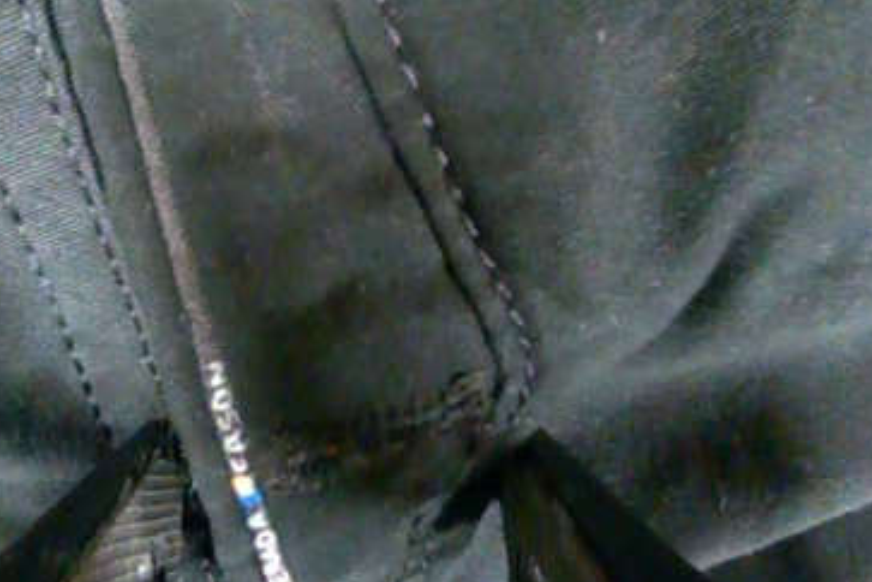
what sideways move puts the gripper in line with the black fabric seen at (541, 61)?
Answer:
right by 1 in
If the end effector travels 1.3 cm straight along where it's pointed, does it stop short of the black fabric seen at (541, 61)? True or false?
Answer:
true
